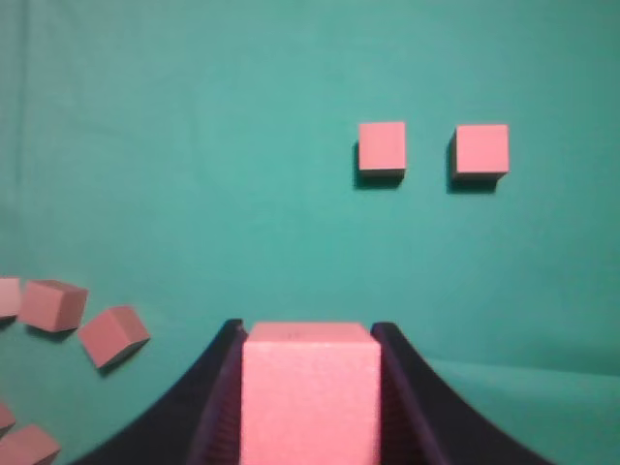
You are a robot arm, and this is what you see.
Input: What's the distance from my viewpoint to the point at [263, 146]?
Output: Roughly 0.351 m
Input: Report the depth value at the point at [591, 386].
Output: Roughly 0.300 m
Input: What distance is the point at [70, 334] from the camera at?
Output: Roughly 0.361 m
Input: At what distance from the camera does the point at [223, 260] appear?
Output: Roughly 0.348 m
